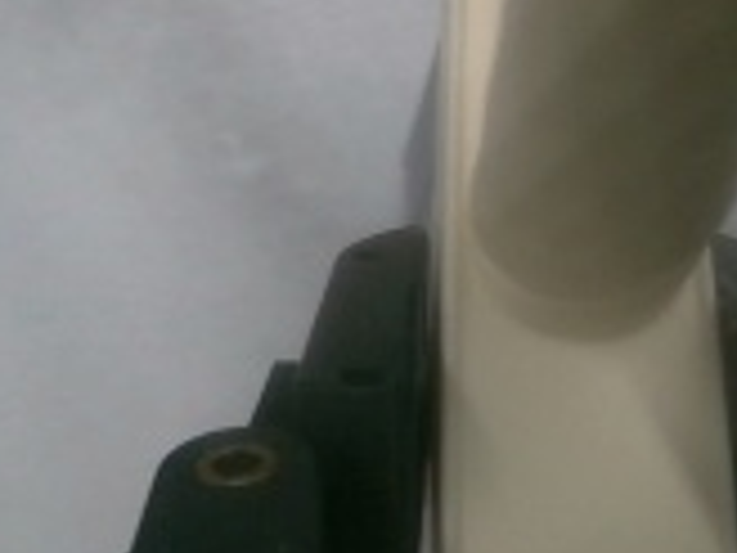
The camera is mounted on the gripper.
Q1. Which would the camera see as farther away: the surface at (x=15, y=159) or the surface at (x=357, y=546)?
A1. surface at (x=15, y=159)

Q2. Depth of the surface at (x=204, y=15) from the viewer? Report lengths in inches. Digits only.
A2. 8.8

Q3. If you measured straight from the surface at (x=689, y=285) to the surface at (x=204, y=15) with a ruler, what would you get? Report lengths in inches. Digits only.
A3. 6.3

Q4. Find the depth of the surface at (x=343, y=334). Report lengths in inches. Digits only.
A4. 3.5

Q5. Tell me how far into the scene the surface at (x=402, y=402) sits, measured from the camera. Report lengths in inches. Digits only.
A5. 3.1

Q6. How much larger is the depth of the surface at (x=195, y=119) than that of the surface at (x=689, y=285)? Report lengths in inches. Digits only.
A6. 4.7

